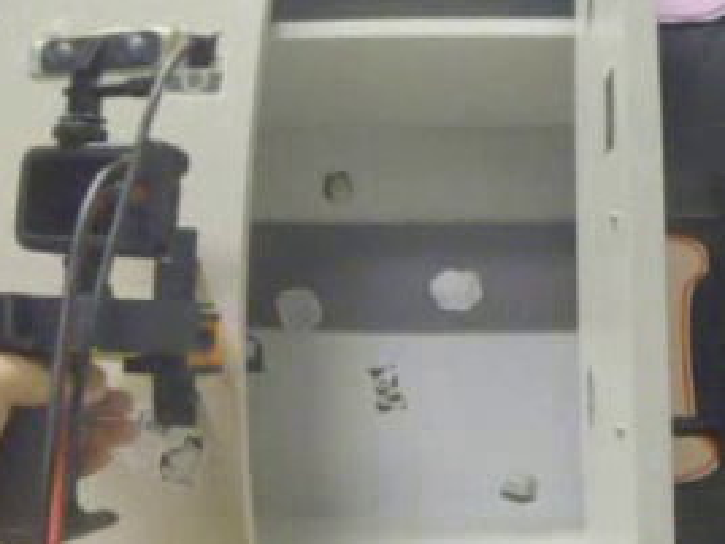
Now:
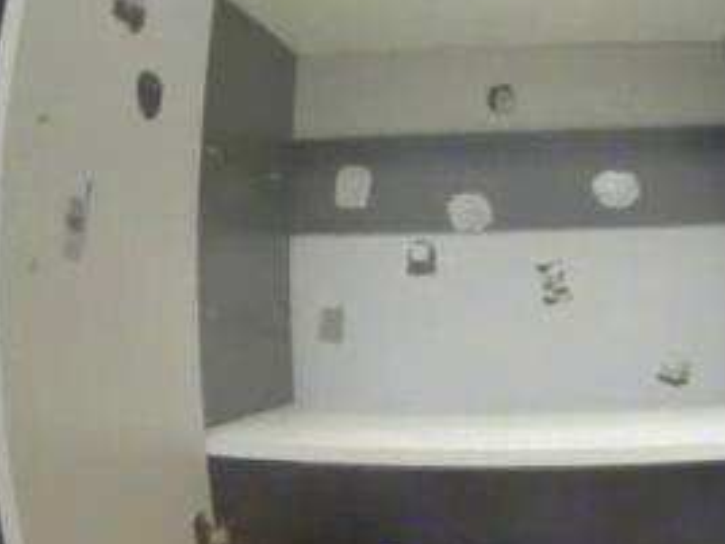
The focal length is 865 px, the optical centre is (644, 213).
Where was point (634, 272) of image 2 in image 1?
[475, 379]
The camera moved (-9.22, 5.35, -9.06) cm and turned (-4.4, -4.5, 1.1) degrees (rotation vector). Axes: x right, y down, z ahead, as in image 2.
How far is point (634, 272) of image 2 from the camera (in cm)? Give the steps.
Same point in image 1: (475, 379)
Lens distortion: too large to triangulate
Depth by eye ≈ 96.8 cm
